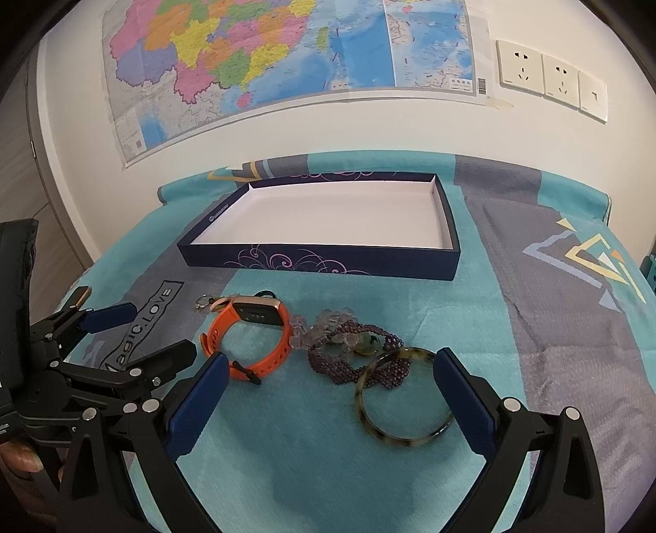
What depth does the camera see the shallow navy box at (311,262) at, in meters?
about 0.222 m
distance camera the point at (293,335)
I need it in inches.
about 6.4 in
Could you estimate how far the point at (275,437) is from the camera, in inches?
about 4.9 in
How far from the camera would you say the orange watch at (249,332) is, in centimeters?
about 18.9 cm
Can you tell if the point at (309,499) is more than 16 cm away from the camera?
no
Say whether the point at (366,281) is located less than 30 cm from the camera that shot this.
yes
